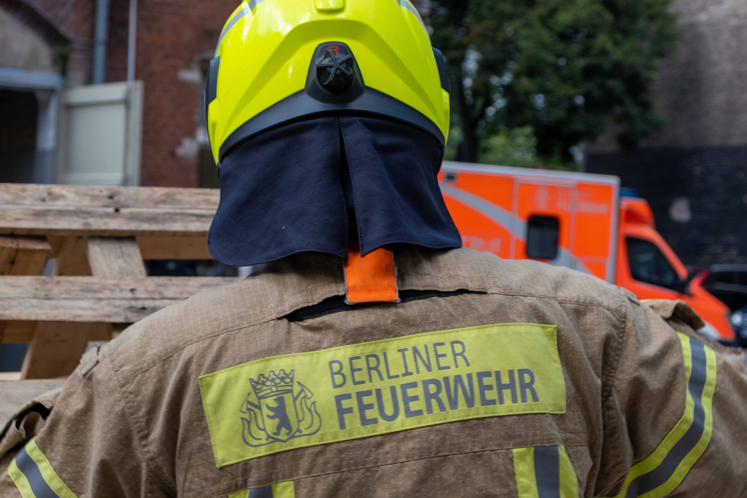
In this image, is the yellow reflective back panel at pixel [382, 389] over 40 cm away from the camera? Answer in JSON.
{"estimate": true}

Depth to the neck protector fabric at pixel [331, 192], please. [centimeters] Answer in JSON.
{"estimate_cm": 105.4}

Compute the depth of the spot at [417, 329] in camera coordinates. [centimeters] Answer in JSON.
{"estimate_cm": 104.7}

